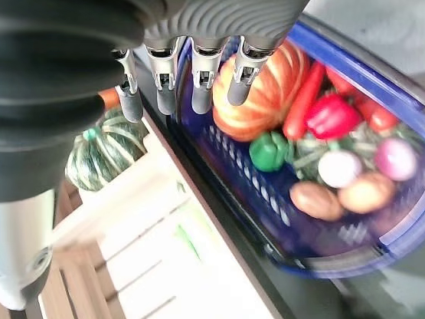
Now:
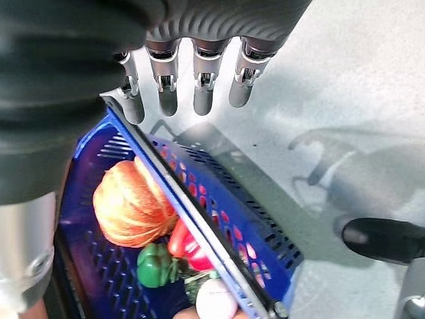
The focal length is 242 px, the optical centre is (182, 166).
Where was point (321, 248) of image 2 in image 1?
out of view
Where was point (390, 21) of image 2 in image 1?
out of view
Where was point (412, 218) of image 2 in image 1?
out of view
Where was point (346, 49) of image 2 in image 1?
out of view
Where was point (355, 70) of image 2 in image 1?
out of view
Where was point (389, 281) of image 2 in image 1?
out of view
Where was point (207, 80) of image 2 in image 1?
on the gripper
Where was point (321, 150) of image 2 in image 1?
out of view
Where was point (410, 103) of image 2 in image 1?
out of view
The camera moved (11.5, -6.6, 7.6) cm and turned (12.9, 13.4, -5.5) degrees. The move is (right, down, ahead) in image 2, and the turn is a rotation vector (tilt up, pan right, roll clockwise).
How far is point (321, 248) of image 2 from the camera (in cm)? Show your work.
In image 1: out of view, so can't triangulate
Depth ≈ 50.8 cm
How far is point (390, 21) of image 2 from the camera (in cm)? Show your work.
In image 1: out of view, so can't triangulate
Depth ≈ 44.1 cm
